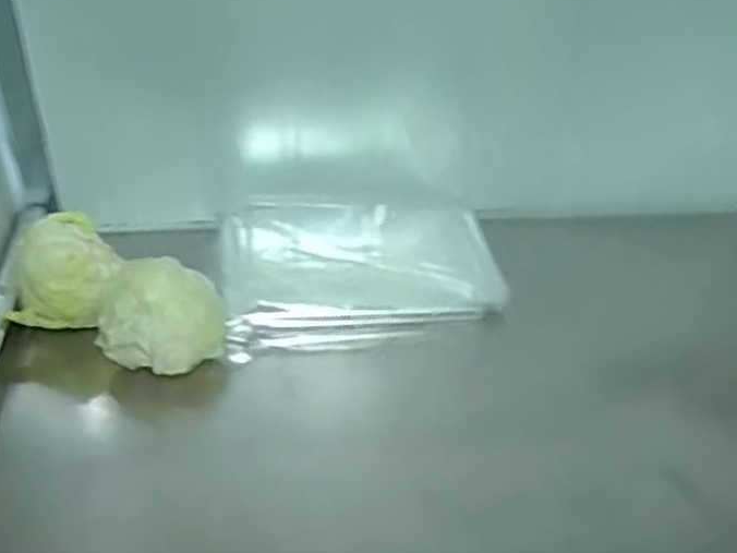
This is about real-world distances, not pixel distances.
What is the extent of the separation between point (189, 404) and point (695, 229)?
2.257 ft

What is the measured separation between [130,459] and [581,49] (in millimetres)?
869

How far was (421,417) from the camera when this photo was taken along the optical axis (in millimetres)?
1224

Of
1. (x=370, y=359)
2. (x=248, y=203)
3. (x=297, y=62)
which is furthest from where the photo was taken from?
(x=370, y=359)

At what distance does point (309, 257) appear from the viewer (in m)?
0.823

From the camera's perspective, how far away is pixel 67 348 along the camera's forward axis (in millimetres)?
742

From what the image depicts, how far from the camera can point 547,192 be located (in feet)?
3.610

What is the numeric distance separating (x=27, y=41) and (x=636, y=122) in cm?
79.8

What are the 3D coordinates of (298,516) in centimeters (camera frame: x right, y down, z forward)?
(-11.3, 38.4, 126.7)

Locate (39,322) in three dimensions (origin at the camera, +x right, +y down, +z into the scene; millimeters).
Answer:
(-300, 42, 716)

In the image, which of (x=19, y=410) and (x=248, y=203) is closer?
(x=248, y=203)

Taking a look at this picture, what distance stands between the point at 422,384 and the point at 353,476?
7.66 inches

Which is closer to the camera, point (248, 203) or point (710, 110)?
point (248, 203)

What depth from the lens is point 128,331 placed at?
26.61 inches

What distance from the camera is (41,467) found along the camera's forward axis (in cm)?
121.0

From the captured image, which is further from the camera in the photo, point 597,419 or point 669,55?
point 597,419

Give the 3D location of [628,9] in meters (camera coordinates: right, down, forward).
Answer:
(0.296, -0.305, 0.912)

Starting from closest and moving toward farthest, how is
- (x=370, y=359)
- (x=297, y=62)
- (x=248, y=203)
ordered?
(x=248, y=203), (x=297, y=62), (x=370, y=359)

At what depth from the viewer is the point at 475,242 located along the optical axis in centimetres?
89.3

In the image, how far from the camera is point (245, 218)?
879 millimetres

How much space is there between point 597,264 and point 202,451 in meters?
0.647

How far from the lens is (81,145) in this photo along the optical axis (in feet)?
4.041

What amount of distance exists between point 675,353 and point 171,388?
74.5cm
